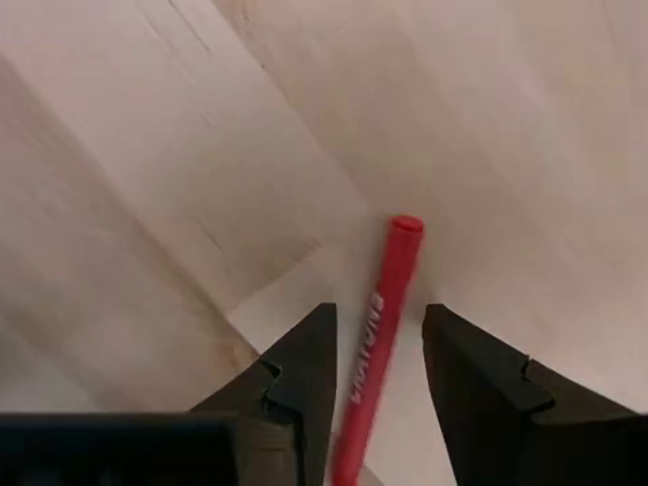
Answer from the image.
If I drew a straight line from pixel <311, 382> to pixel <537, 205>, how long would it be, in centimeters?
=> ~6.9 centimeters
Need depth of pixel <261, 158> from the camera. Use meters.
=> About 0.099 meters.
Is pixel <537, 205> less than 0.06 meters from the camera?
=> no
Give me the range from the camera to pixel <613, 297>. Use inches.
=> 4.2 inches.
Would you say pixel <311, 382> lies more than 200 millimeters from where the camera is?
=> no
